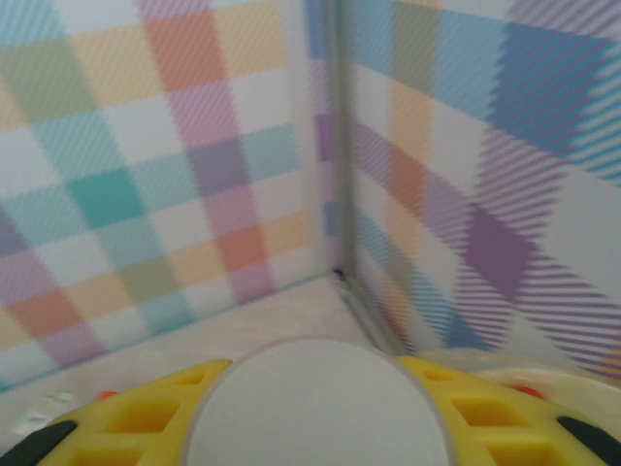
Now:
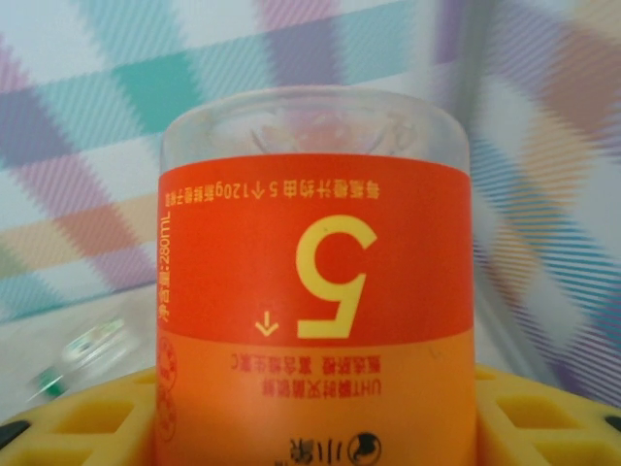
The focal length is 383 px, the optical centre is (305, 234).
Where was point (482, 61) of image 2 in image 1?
[352, 159]
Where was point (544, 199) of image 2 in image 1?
[405, 256]
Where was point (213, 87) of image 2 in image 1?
[148, 190]
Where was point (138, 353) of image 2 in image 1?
hidden
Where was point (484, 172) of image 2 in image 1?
[369, 236]
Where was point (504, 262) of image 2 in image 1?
[393, 305]
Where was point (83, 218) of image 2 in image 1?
[35, 303]
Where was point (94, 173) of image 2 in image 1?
[47, 264]
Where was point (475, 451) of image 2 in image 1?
on the gripper
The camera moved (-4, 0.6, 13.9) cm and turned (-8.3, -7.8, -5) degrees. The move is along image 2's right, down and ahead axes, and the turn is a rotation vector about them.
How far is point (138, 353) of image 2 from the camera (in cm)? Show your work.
Same point in image 1: hidden, so can't triangulate
Depth ≈ 56.1 cm
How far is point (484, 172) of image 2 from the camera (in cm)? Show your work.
Same point in image 1: (369, 236)
Lens distortion: small
Without the rotation = (369, 236) rotated by (8.3, 7.8, 5) degrees = (427, 187)
Parallax in x = 427 - 484 = -57 px
Pixels from centre = 427 - 305 = 122 px
Depth = (focal length * move right - pixels from centre * move ahead) / parallax = (383 * (-4) - 122 * 13.9) / (-57) = (-1532 - 1695.8) / (-57) = -3227.8 / (-57) = 56.6 cm
